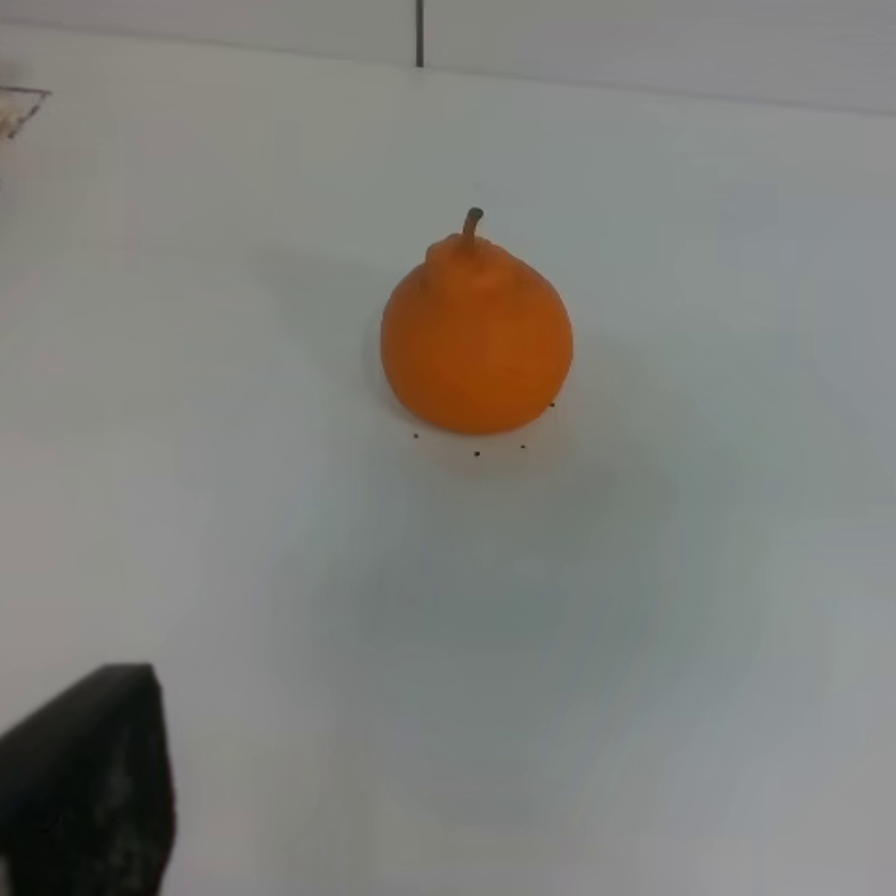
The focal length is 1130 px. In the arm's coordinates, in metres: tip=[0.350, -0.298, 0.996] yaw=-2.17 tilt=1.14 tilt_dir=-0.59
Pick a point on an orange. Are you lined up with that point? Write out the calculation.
Orange: at (478, 342)
Spot straight below the gripper: below the picture
Gap right in the picture ≈ -0.021 m
Gap up in the picture ≈ 0.285 m
Picture right, in the arm's axes = (cos(yaw), sin(yaw)) = (cos(-2.17), sin(-2.17)) = (-0.564, -0.826)
Picture up, in the arm's axes = (-sin(yaw), cos(yaw)) = (0.826, -0.564)
Move = gap right × picture right + gap up × picture up = -0.021 × (-0.564, -0.826) + 0.285 × (0.826, -0.564) = (0.247, -0.143) m
Goal = tip + move = (0.350, -0.298) + (0.247, -0.143) = (0.597, -0.441) m
Distance to move = √(0.247² + (-0.143)²) = 0.285 m
Lined up (within 0.02 m)? 0.285 ≥ 0.02, so no
